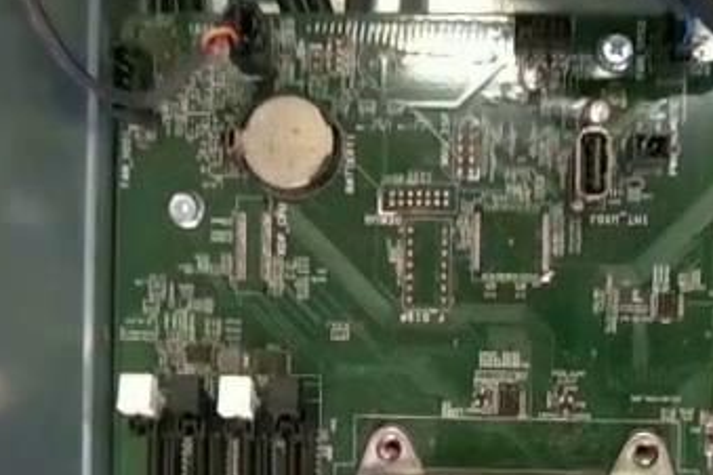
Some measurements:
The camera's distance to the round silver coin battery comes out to 17.8 cm.
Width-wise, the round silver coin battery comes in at 2.1 cm.
